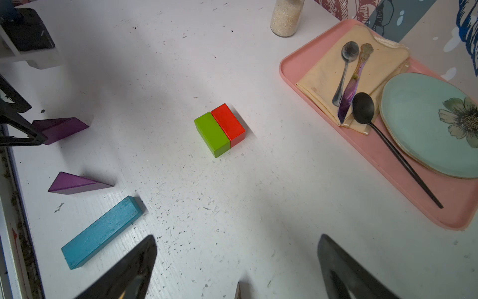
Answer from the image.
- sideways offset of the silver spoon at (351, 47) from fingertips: 23.9 cm to the right.
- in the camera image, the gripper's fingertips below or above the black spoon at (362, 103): Below.
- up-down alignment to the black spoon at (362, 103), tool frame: 2.0 cm up.
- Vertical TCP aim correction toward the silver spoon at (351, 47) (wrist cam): Up.
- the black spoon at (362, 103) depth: 30.4 cm.
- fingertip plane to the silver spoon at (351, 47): 35.1 cm.
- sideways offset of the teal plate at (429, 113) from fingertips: 36.0 cm to the right.
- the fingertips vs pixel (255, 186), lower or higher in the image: Lower.
